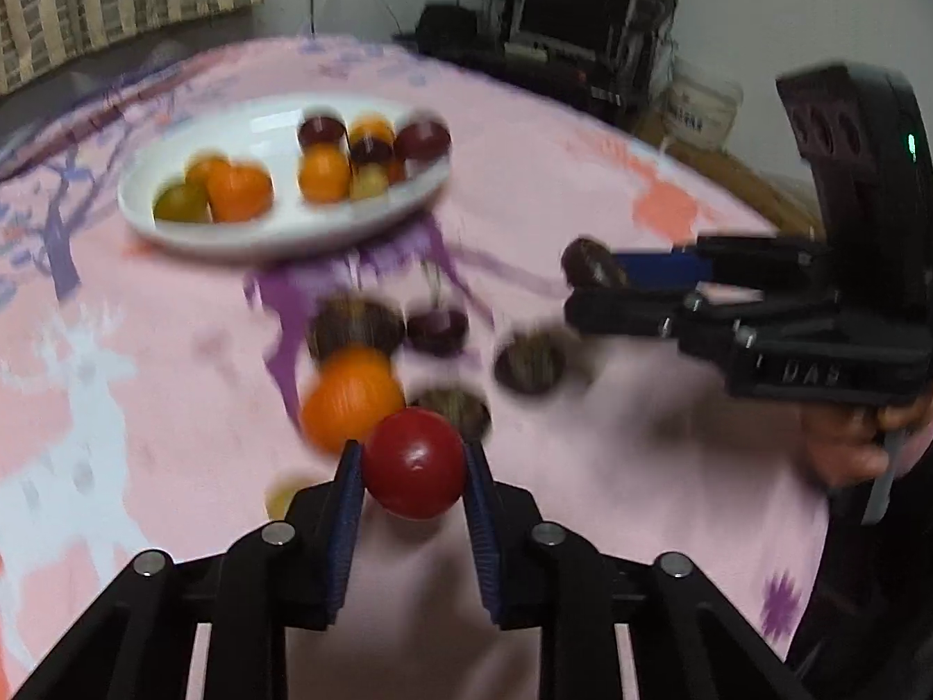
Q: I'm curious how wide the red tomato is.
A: approx. 29 mm
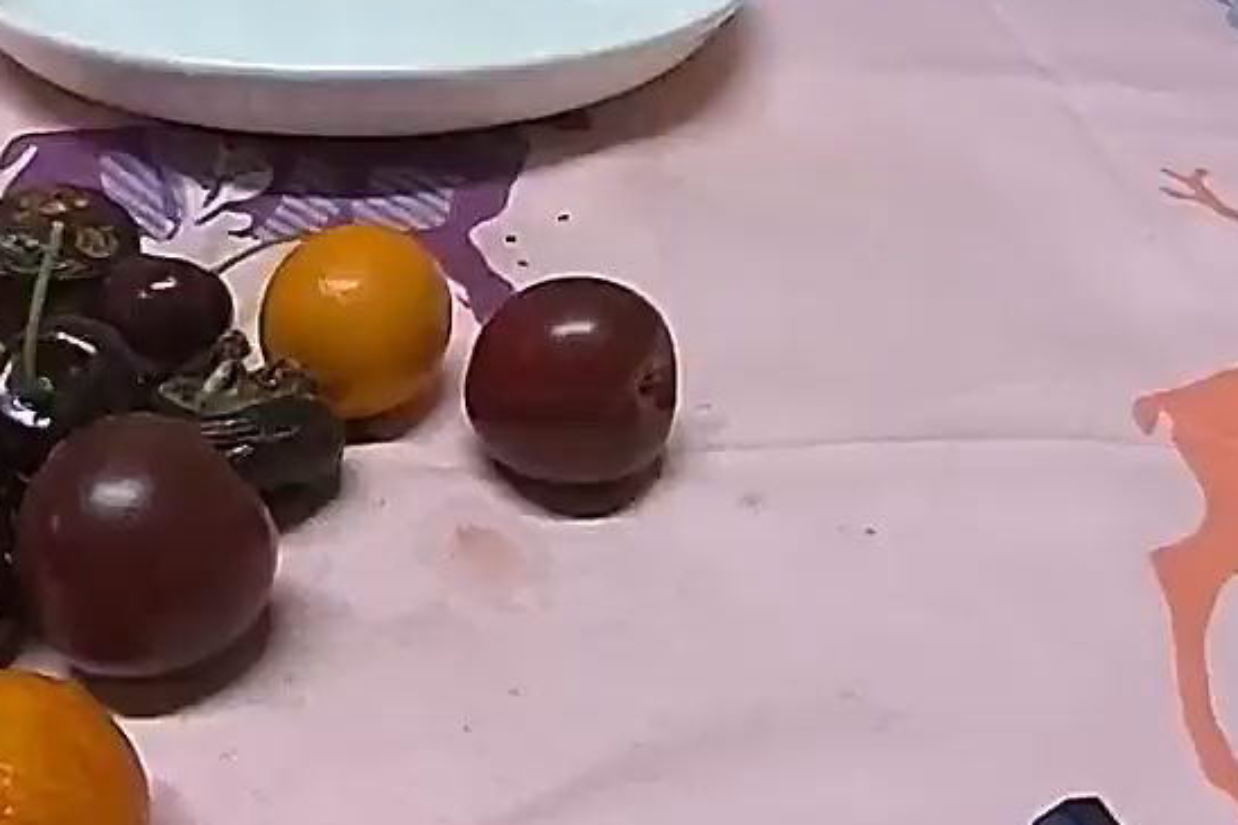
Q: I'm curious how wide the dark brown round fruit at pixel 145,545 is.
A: approx. 39 mm
